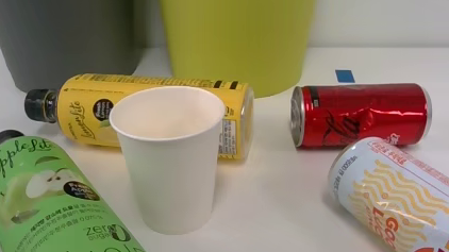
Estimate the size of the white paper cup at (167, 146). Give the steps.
Actual size ≈ 10.0 cm
Endpoints: (167, 86), (167, 233)
Size in pixels = 233 - 86 = 147 px
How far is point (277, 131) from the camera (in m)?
0.39
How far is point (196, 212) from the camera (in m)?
0.28
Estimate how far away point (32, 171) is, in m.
0.24
